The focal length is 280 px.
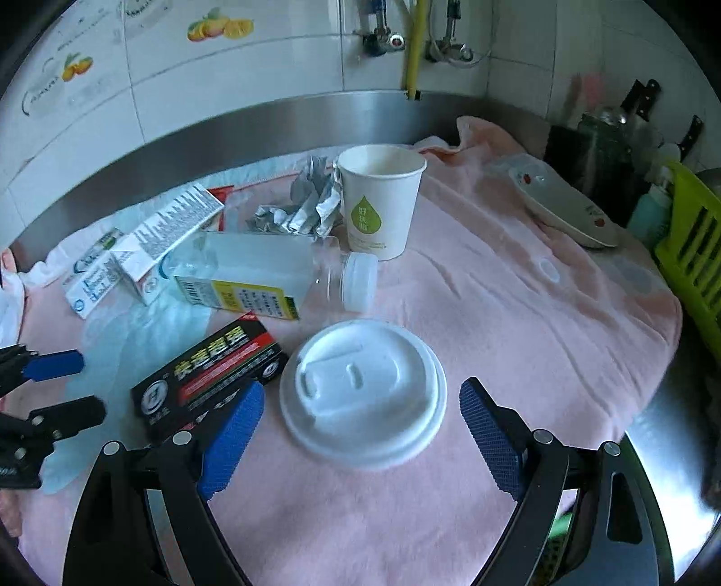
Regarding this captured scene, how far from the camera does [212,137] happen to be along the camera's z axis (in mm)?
309

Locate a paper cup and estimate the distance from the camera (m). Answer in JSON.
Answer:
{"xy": [381, 199], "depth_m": 0.182}

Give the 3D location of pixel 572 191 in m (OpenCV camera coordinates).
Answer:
(0.339, -0.183, 0.315)

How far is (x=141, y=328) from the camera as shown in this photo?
189mm

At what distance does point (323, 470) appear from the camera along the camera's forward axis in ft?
0.402

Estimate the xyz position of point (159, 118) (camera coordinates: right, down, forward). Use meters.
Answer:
(-0.297, -0.280, 0.257)

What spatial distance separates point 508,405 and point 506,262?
5.48 inches

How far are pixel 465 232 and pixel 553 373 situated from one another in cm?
16.5

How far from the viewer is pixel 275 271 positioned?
8.92 inches

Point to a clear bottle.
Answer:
(253, 275)

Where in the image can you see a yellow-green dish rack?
(694,253)

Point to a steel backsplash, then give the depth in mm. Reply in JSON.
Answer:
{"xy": [271, 126], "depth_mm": 336}

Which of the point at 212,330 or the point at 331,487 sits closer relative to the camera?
the point at 331,487

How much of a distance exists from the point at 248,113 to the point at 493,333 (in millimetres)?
415

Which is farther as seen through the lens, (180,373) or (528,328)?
(528,328)

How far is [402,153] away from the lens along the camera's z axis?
0.683ft

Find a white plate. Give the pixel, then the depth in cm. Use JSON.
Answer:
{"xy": [563, 208], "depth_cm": 30.3}

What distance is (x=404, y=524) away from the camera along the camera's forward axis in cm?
10.2

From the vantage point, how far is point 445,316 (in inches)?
7.36

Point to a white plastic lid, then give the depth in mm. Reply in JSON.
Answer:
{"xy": [363, 392], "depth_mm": 134}

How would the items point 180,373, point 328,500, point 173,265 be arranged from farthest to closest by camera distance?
point 173,265 → point 180,373 → point 328,500

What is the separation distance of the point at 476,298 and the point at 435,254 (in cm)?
6.0

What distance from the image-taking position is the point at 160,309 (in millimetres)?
204
